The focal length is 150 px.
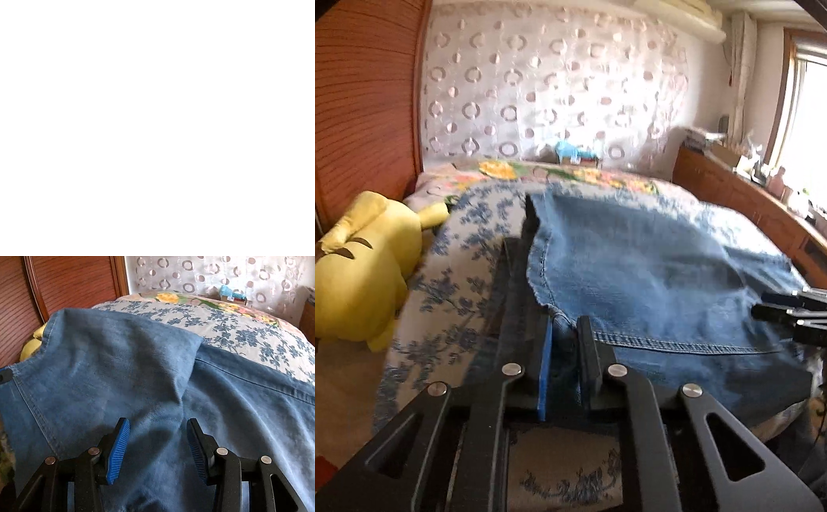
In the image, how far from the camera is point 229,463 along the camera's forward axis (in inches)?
2.61

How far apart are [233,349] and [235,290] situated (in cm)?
182.4

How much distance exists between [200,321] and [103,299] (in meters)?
0.980

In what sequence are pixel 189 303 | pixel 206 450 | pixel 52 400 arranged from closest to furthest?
1. pixel 206 450
2. pixel 52 400
3. pixel 189 303

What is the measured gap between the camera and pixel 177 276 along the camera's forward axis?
5.411 feet

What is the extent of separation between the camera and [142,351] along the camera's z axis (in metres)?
0.189

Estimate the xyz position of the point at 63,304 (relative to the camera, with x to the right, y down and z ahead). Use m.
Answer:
(-0.549, -0.469, 0.714)

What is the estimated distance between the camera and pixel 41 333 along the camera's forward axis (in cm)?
48.3

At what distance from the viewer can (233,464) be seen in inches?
2.57

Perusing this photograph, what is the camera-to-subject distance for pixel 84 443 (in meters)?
0.130

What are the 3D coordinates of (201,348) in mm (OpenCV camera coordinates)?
(64, -53, 220)

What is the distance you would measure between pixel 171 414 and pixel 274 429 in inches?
4.76

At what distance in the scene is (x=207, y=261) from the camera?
1356 millimetres

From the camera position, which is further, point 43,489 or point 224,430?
point 224,430

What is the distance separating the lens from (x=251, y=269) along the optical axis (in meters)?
1.190

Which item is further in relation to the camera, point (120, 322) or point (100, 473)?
point (120, 322)

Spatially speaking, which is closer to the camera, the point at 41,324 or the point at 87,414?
the point at 87,414

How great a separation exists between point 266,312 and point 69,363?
2086 millimetres

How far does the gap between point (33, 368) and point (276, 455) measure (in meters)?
0.337

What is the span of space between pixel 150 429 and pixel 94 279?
1.137m

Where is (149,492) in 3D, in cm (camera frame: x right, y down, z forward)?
(-0.6, 8.6, 10.3)

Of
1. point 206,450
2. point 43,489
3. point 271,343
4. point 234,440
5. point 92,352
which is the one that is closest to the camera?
point 43,489

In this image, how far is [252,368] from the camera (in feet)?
0.639
